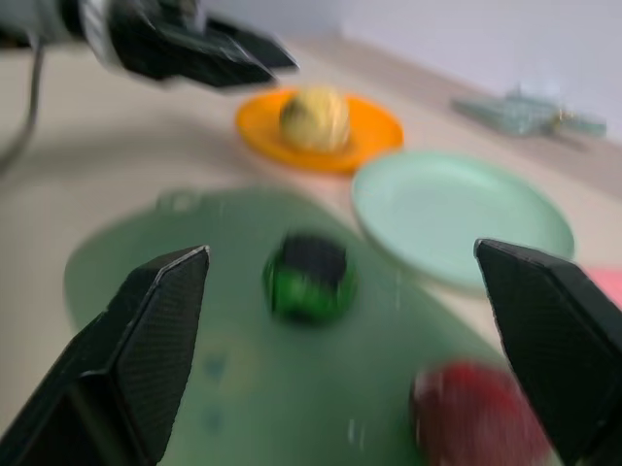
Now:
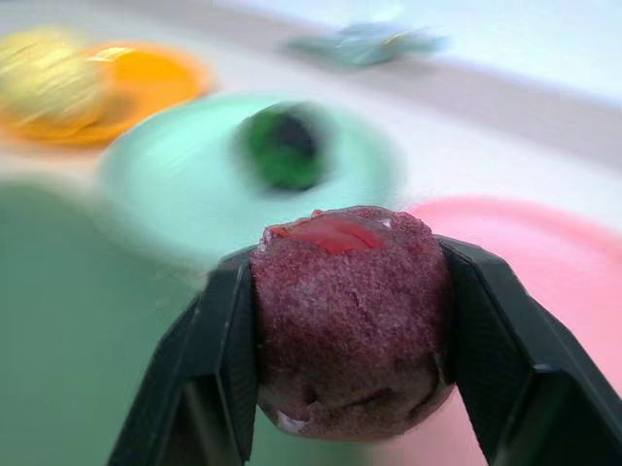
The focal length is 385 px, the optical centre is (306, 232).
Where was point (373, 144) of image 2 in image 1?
[556, 209]
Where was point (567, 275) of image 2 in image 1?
out of view
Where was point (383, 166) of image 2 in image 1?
[565, 229]
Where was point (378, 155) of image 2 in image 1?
[561, 219]
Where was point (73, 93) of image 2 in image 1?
[331, 133]
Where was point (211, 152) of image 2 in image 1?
[418, 191]
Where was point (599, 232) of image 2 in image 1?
out of view
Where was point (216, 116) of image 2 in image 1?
[419, 163]
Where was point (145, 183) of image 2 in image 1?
[376, 206]
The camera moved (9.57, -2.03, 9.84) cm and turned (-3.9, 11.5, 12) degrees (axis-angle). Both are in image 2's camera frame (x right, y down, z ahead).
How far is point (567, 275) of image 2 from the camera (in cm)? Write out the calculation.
In image 1: out of view, so can't triangulate
Estimated depth ≈ 22.6 cm
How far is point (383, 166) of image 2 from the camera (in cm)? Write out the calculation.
In image 1: (565, 229)
Lens distortion: small
Without the rotation = (565, 229) rotated by (3.9, -11.5, -12) degrees = (459, 163)
Disparity in x = 459 - 383 = 76 px
Pixels from centre = 459 - 306 = 153 px
Depth = (focal length · move right - pixels from centre · move ahead) / disparity = (385 · 9.57 - 153 · 9.84) / 76 = (3684.45 - 1505.52) / 76 = 2178.93 / 76 = 28.7 cm
